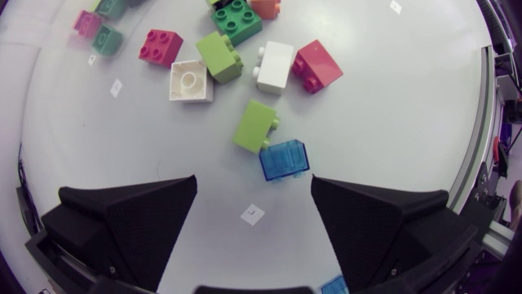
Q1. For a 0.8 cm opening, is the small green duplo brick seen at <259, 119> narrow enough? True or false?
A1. false

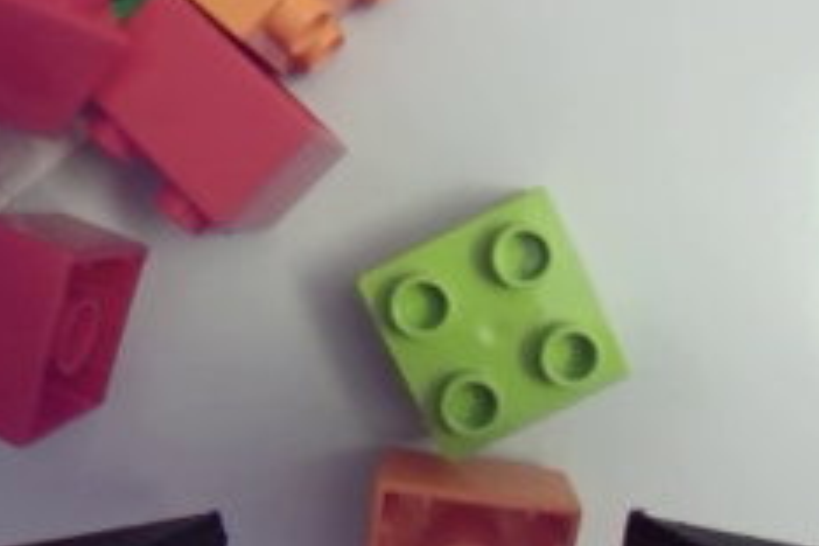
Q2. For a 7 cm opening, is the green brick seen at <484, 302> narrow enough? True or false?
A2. true

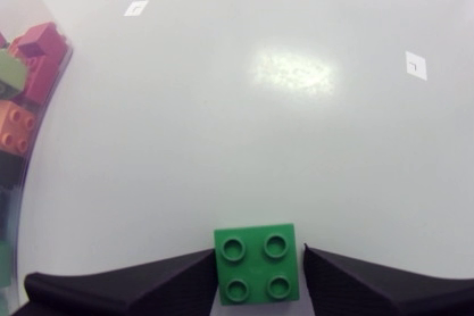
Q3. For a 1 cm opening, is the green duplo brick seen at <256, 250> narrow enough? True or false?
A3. false

